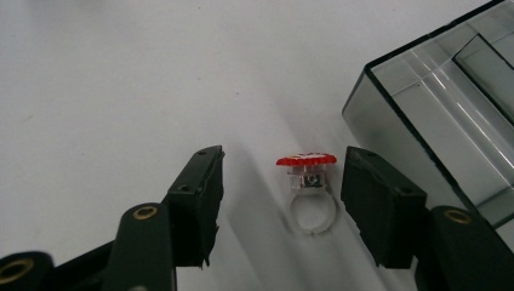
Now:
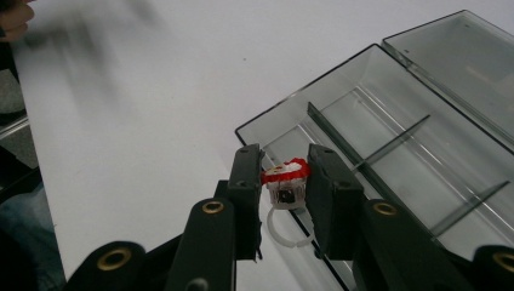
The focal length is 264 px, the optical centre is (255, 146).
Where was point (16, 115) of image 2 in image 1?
out of view
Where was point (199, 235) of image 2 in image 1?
on the gripper
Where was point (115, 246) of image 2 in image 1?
on the gripper
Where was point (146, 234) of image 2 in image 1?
hidden
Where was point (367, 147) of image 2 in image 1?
out of view
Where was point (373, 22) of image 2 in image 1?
out of view
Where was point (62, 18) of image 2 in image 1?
out of view
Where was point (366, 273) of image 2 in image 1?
on the gripper
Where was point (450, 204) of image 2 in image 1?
out of view
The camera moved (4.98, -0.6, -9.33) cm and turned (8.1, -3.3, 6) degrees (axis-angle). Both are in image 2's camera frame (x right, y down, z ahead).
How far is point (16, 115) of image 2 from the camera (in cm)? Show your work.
Match in image 1: out of view, so can't triangulate
Depth by eye ≈ 136.4 cm
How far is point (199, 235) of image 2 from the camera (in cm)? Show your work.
Match in image 1: it moves with the camera, so can't triangulate
Depth by eye ≈ 5.8 cm
